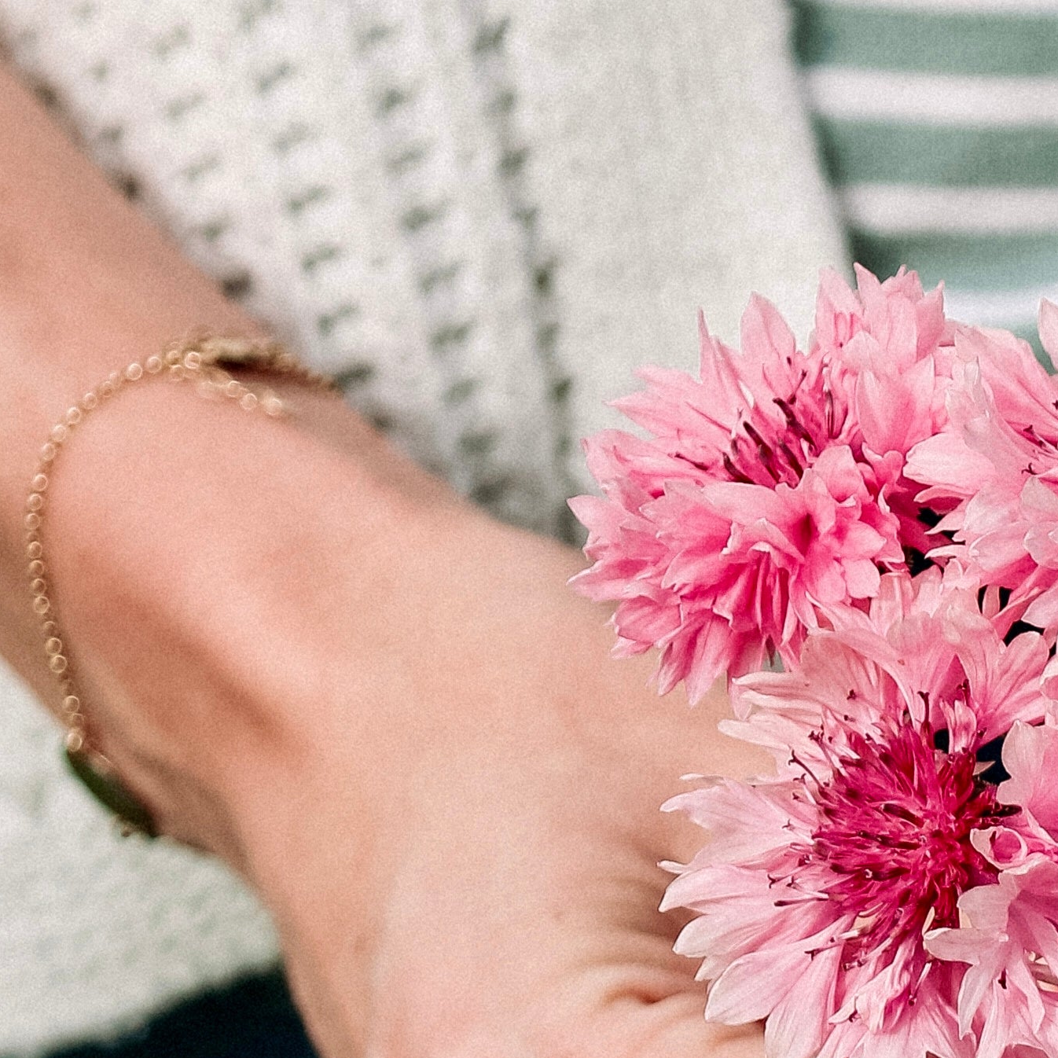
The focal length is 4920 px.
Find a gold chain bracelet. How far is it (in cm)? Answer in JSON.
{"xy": [42, 598], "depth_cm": 60.5}
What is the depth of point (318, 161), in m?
0.634
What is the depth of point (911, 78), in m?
0.657
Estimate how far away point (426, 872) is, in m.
0.554
